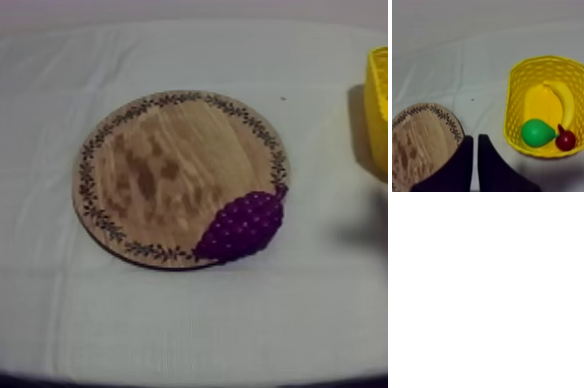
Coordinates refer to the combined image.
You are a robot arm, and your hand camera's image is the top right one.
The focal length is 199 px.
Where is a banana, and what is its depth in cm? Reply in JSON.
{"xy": [563, 104], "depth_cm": 44.8}
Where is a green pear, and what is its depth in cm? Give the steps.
Location: (536, 133)
Edges: (523, 141), (548, 125)
Size in the image = √((548 − 523)² + (141 − 125)²) = 30 px
Physical size ≈ 6.4 cm
Depth = focal length × physical size / size in the image = 199 × 6.4 / 30 = 42.5 cm
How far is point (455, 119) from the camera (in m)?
0.524
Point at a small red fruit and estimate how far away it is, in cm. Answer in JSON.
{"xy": [565, 139], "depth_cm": 38.9}
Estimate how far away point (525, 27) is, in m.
0.633
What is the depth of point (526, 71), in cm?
46.4
